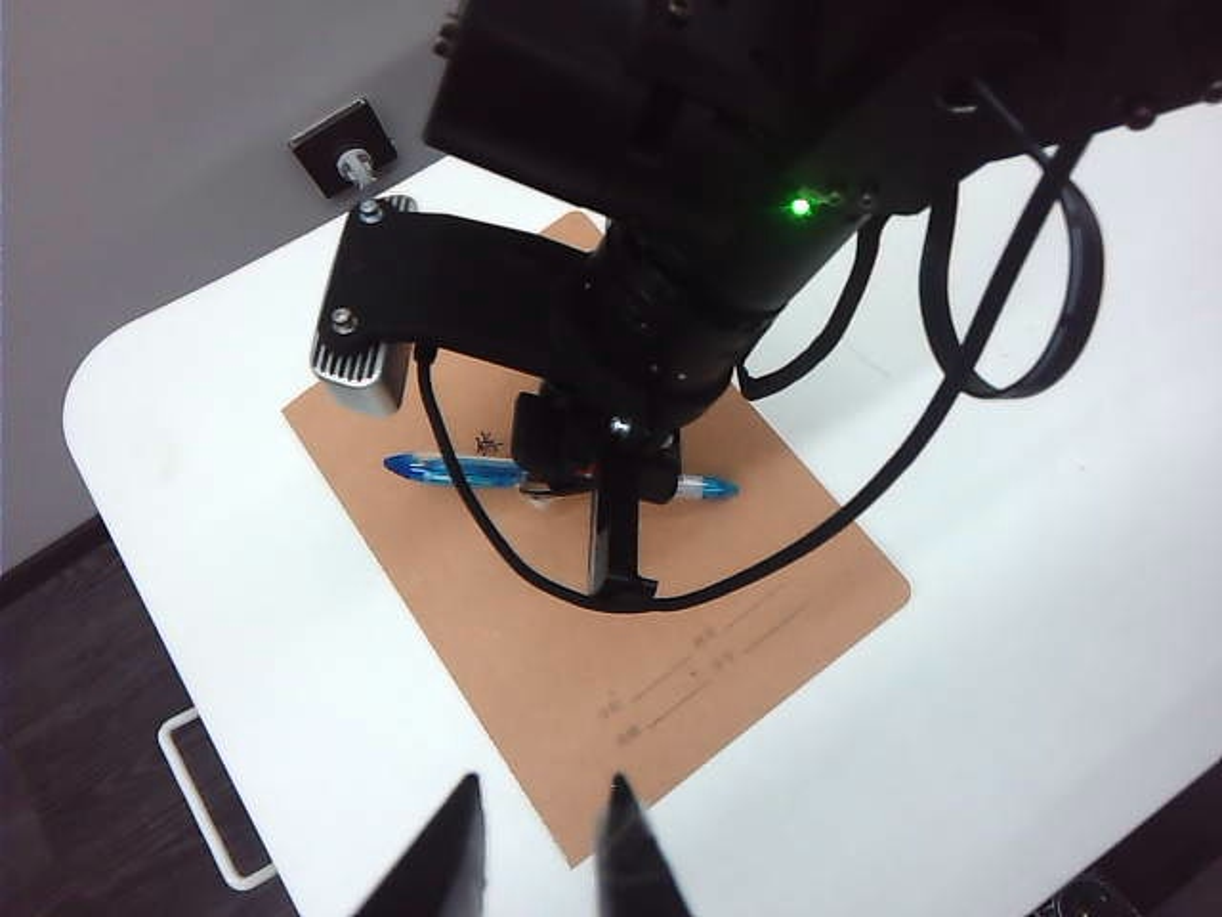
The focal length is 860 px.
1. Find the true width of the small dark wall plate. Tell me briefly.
About 89 millimetres, judging by the image.
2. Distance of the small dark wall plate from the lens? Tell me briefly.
Estimated at 879 millimetres.
